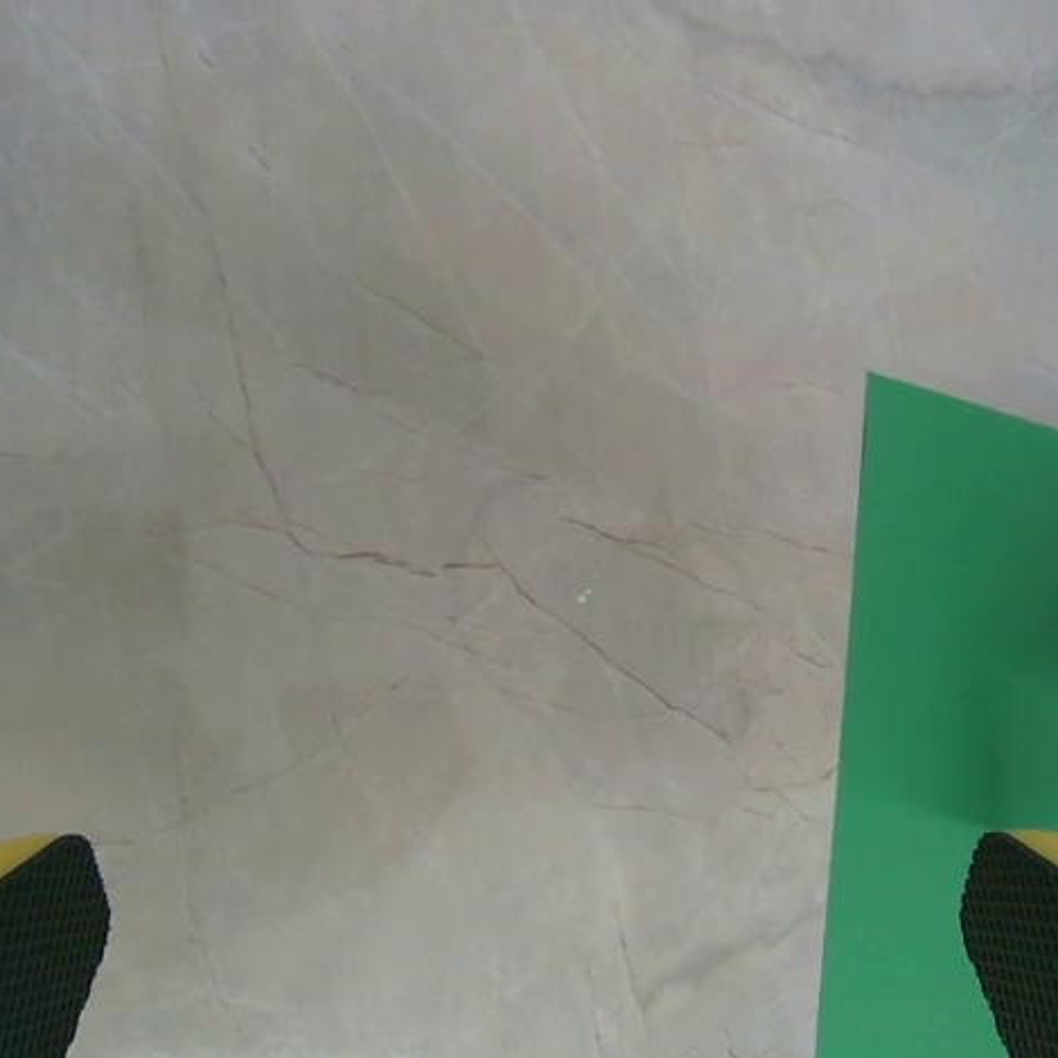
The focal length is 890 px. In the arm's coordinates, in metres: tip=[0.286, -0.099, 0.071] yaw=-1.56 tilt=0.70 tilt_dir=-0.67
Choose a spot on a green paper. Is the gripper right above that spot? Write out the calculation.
Green paper: pixel (1056, 632)
Going straight down, the gripper lands at: (366, 787)
Offset right in the picture ≈ 0.176 m
Offset up in the picture ≈ 0.020 m
Picture right, in the arm's axes = (cos(yaw), sin(yaw)) = (cos(-1.56), sin(-1.56)) = (0.011, -1.000)
Picture up, in the arm's axes = (-sin(yaw), cos(yaw)) = (1.000, 0.011)
Move = offset right * picture right + offset up * picture up = 0.176 * (0.011, -1.000) + 0.020 * (1.000, 0.011) = (0.022, -0.176) m
Goal = tip + move = (0.286, -0.099) + (0.022, -0.176) = (0.308, -0.275) m
Length of the move = sqrt(0.022^2 + (-0.176)^2) = 0.177 m
Lined up (within 0.02 m)? 0.177 >= 0.02, so no
